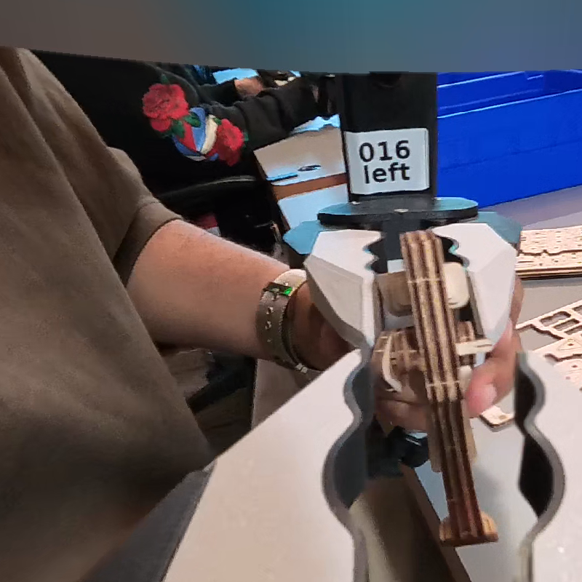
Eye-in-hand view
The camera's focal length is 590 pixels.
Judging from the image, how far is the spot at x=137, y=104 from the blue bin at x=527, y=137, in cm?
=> 69.3
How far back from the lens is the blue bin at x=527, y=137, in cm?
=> 62.4
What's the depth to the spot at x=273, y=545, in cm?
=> 7.8
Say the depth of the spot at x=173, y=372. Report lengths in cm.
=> 202.3
